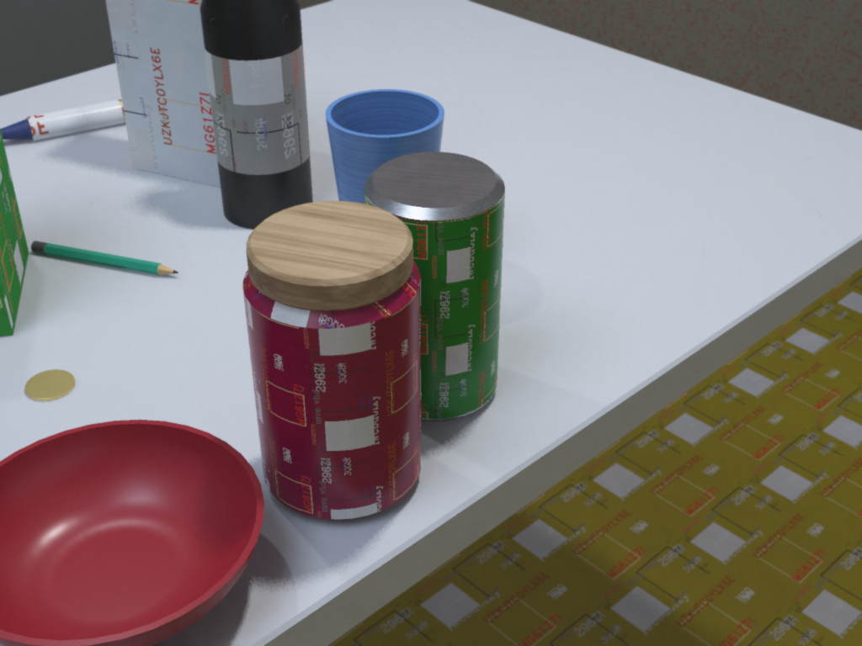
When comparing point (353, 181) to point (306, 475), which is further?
point (353, 181)

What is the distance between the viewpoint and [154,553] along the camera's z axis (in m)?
0.490

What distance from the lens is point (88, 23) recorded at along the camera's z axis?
124.2 cm

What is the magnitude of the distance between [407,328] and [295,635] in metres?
0.136

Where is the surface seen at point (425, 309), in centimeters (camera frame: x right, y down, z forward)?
(-0.3, -0.6, 52.9)

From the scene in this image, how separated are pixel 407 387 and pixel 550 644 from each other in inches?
45.50

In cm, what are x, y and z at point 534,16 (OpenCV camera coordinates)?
(29.8, -87.8, 323.4)

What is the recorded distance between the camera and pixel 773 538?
67.64 inches

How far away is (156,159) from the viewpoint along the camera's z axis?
794 mm

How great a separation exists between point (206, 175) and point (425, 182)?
0.303m

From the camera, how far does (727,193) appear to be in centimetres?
77.7

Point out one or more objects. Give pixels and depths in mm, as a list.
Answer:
- pencil [100,258]: 694 mm
- bowl [121,532]: 501 mm

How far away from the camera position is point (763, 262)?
70.1 centimetres

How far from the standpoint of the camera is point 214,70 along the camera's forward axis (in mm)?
683

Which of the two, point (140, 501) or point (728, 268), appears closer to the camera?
point (140, 501)

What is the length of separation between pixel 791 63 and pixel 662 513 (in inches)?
63.45

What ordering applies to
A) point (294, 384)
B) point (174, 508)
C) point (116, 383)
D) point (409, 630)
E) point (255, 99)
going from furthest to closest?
point (409, 630)
point (255, 99)
point (116, 383)
point (174, 508)
point (294, 384)

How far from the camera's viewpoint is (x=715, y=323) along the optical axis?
2.117ft
